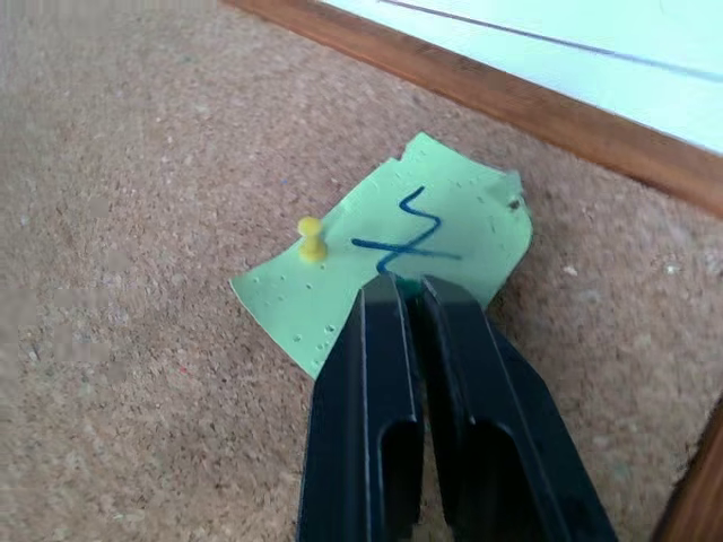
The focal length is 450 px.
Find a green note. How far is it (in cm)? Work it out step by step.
Pixel: (452, 232)
Opposite edges: (285, 350), (514, 171)
Size in pixels = √((514 - 285)² + (350 - 171)²) = 291 px
Real size ≈ 8.0 cm
Depth = focal length · real size / size in pixels = 450 · 8.0 / 291 = 12.4 cm
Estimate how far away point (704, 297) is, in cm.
10.3
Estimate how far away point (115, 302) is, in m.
0.123
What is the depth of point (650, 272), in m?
0.107
